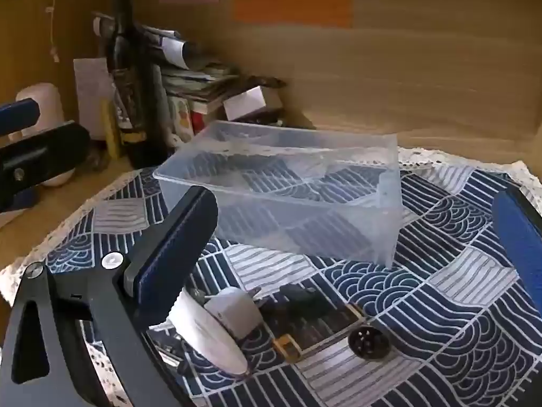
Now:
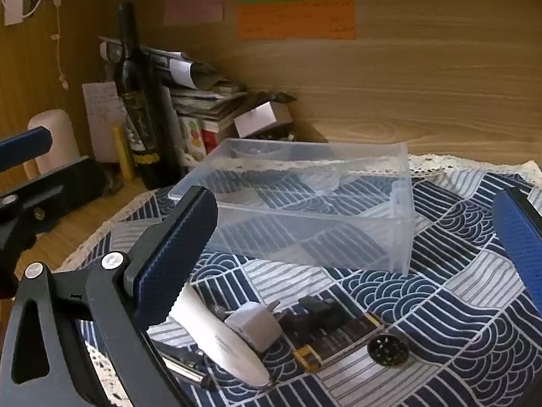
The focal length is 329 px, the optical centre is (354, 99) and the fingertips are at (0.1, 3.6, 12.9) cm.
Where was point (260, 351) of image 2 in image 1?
[239, 338]
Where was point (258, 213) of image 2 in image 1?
[245, 197]
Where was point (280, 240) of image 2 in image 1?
[264, 226]
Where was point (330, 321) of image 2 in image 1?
[312, 310]
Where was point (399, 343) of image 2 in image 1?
[381, 336]
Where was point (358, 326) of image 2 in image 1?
[339, 317]
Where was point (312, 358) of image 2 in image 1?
[292, 348]
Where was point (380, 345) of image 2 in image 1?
[362, 337]
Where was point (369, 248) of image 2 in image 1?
[354, 239]
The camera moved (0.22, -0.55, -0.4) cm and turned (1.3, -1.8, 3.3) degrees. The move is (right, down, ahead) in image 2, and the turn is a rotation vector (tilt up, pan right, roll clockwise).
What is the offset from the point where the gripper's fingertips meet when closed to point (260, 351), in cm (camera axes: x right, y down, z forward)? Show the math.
Match in image 1: (239, 338)
Lens distortion: too large to triangulate
Estimated depth ≈ 19.7 cm
Right of the camera ≈ -7.5 cm
Down from the camera ≈ 20.1 cm
From the fingertips = (right, down, depth) − fingertips = (-7.5, 20.1, 19.7) − (0.1, 3.6, 12.9) = (-7.6, 16.5, 6.8) cm
Would closing now pinch that exact spot? no
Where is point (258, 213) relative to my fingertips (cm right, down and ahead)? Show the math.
Match in image 1: (245, 197)
Lens distortion: too large to triangulate
Estimated depth ≈ 28.9 cm
Right of the camera ≈ -9.1 cm
Down from the camera ≈ 10.8 cm
From the fingertips = (right, down, depth) − fingertips = (-9.1, 10.8, 28.9) − (0.1, 3.6, 12.9) = (-9.2, 7.2, 16.0) cm
Would closing now pinch that exact spot? no
